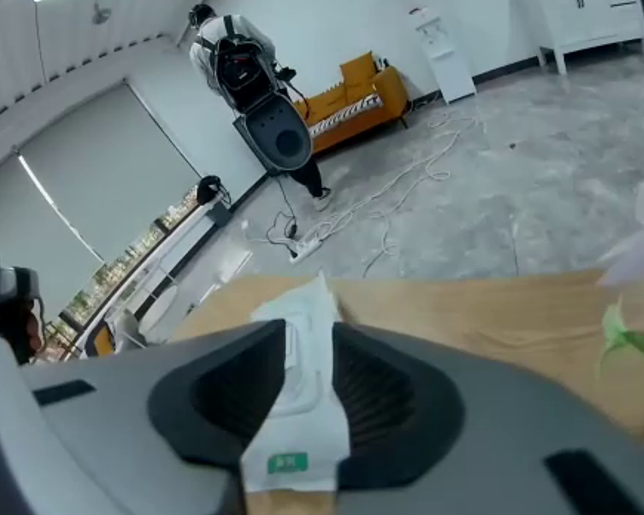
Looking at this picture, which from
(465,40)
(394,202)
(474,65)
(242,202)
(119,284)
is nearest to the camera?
(394,202)

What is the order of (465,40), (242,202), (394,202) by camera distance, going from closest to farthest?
(394,202) → (465,40) → (242,202)

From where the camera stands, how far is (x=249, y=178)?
334.3 centimetres

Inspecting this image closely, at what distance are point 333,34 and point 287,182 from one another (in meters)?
1.830

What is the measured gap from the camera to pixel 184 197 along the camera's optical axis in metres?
2.761

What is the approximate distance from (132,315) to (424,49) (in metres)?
3.340

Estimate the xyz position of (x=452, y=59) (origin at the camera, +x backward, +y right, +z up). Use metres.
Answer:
(-1.294, 1.161, 1.622)

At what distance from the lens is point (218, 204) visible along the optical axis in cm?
292.7

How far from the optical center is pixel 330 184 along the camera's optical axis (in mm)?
1838

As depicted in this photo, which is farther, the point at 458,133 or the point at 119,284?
the point at 119,284

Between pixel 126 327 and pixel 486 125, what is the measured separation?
2881 mm

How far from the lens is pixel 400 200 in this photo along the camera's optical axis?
3.695 feet

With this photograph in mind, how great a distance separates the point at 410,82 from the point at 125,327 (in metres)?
3.443

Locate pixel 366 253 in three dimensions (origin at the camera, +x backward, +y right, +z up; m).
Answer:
(-1.010, 0.202, 0.014)

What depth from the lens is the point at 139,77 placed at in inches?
73.64

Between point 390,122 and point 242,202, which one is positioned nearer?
point 390,122

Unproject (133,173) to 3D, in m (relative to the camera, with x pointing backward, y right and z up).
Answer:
(-2.206, -2.463, 1.003)

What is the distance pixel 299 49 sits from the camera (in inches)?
74.00

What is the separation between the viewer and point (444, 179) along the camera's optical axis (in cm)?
101.5

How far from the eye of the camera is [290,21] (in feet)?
5.320

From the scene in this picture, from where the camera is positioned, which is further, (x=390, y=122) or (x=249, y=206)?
(x=249, y=206)

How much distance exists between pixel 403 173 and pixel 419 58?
1.547 meters

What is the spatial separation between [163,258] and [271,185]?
5.902ft
